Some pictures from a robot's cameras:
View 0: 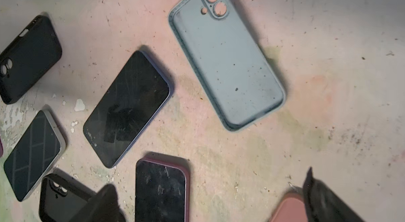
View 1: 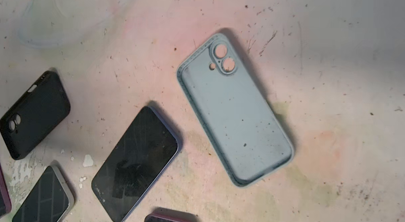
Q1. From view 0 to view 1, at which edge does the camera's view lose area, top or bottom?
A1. bottom

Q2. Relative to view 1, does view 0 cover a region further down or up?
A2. down

